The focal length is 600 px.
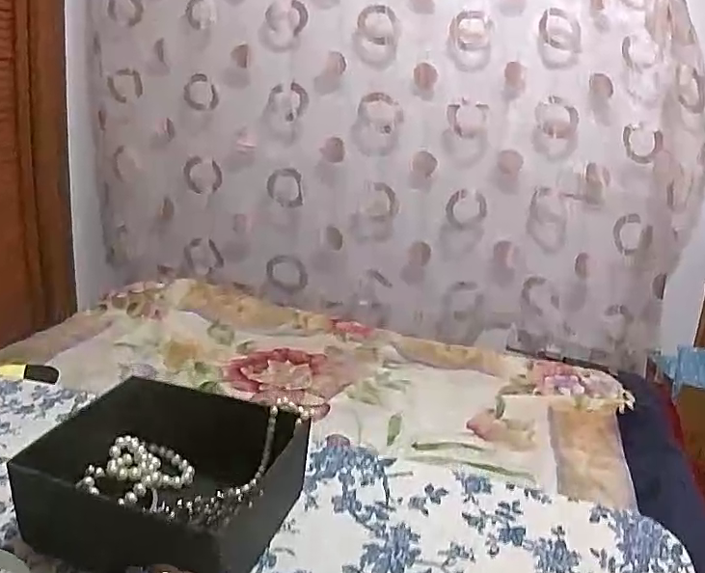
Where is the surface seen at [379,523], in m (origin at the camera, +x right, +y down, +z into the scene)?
(0.021, 0.142, 0.345)

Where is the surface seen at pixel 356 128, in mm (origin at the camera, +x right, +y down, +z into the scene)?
(38, -565, 2092)

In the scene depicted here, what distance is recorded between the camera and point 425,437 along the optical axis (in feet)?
3.430

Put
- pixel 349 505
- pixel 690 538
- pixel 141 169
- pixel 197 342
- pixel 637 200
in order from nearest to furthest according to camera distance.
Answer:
pixel 349 505, pixel 690 538, pixel 197 342, pixel 637 200, pixel 141 169

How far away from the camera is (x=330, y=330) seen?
1470 mm

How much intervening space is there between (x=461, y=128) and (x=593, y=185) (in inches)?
19.53

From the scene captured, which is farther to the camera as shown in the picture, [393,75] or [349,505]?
[393,75]

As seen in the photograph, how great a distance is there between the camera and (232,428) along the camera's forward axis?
1.182 ft

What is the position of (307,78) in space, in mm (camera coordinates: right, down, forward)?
(-121, -756, 2070)

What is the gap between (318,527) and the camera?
33.3 centimetres

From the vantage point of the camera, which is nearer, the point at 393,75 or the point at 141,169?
the point at 393,75

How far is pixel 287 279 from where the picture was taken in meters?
2.256

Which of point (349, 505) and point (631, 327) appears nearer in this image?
point (349, 505)

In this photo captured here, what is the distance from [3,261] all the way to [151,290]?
391 millimetres

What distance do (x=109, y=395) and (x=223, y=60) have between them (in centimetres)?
199.1

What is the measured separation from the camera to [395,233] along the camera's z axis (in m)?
2.155

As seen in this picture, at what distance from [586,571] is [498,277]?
1.860 m

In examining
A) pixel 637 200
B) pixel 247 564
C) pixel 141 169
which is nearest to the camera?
pixel 247 564

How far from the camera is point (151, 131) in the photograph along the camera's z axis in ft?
7.171

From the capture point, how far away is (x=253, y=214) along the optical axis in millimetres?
2210

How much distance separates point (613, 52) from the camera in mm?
1862

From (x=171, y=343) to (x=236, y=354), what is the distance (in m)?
0.148

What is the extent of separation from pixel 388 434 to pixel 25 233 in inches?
37.95
